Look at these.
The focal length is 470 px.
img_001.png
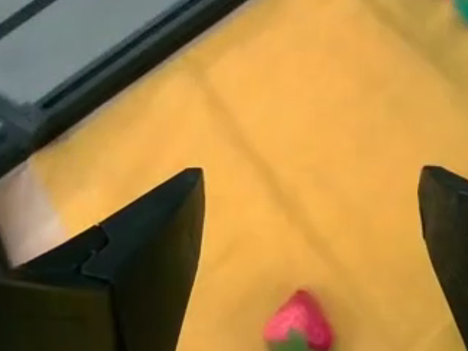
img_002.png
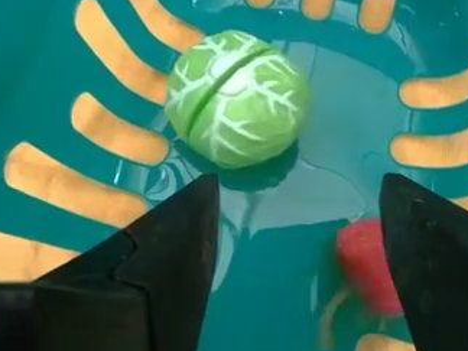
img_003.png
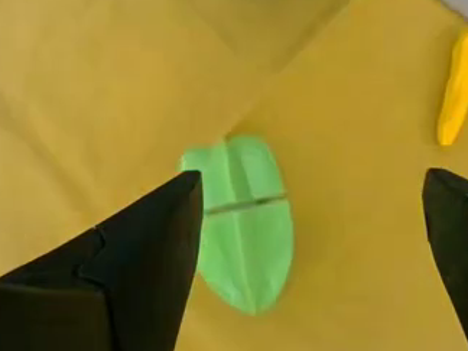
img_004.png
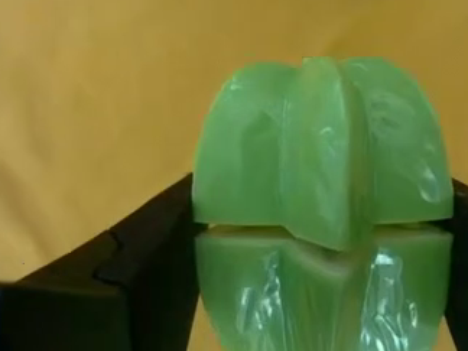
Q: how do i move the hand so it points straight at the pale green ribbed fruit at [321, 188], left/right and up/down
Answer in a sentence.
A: That's 0.1 cm right and 1.5 cm up.
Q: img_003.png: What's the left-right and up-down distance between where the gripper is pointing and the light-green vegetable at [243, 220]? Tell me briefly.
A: Approximately 1.8 cm left and 5.8 cm down.
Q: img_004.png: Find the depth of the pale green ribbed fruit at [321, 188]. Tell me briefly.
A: Around 8.2 cm.
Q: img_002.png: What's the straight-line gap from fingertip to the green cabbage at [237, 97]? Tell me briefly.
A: approx 4.6 cm
